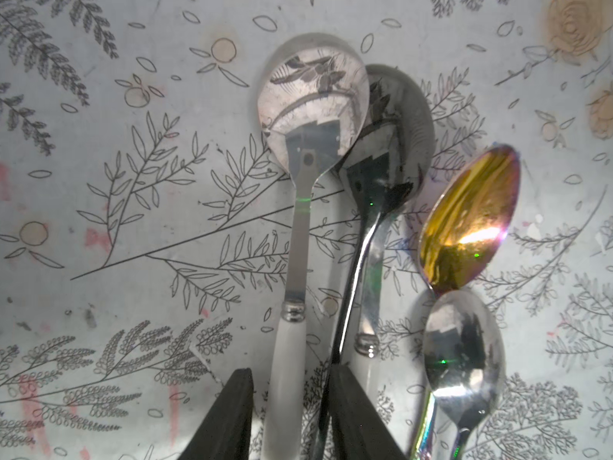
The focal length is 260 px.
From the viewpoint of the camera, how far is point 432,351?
0.337 feet

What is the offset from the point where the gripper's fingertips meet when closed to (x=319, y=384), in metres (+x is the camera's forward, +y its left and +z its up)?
(0.009, -0.012, -0.007)

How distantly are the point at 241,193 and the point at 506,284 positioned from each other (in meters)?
0.117

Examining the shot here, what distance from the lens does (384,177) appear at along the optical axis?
8.9 cm

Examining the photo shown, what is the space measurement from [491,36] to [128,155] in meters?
0.145

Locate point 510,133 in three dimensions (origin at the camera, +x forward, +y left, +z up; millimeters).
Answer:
(113, -83, 37)

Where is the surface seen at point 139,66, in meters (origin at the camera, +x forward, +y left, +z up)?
(0.084, 0.057, 0.052)

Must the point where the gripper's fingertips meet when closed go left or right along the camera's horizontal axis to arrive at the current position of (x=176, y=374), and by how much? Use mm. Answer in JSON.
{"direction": "left", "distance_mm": 42}

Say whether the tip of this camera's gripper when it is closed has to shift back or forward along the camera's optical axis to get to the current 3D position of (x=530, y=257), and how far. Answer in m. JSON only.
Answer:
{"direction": "forward", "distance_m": 0.025}

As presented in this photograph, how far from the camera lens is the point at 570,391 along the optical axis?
0.129 meters

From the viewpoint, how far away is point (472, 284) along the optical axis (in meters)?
0.114

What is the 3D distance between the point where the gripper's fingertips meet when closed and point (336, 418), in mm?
21

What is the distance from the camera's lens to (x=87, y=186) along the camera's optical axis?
0.083 m

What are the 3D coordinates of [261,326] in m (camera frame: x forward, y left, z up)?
(0.098, 0.018, -0.035)

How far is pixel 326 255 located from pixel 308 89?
56mm

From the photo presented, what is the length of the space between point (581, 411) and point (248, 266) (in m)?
0.169

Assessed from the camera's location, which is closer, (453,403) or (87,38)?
(87,38)

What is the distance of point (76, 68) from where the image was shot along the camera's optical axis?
0.081 metres

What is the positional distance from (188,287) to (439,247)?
9.3 centimetres

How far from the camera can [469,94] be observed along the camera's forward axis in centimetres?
10.9

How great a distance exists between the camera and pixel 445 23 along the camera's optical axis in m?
0.105

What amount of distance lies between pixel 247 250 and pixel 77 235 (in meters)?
0.058

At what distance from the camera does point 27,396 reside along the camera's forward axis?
84mm

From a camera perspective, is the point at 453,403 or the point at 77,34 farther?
the point at 453,403
